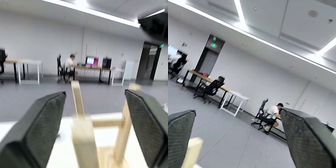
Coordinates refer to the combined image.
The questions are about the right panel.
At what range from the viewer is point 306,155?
6.6 cm

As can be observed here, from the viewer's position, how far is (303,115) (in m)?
0.075

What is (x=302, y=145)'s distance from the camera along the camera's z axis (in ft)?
0.228

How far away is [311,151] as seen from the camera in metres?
0.063

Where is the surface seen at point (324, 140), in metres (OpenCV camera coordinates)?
(0.034, 0.027, 0.059)

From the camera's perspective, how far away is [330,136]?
0.202 ft

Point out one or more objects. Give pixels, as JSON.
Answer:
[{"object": "wooden leg", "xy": [192, 152]}]

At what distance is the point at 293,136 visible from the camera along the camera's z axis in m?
0.080

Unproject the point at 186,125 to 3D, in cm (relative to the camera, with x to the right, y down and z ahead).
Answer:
(-4.5, 2.9, 7.9)

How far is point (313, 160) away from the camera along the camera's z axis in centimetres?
6.1

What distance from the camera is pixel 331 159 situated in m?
0.051
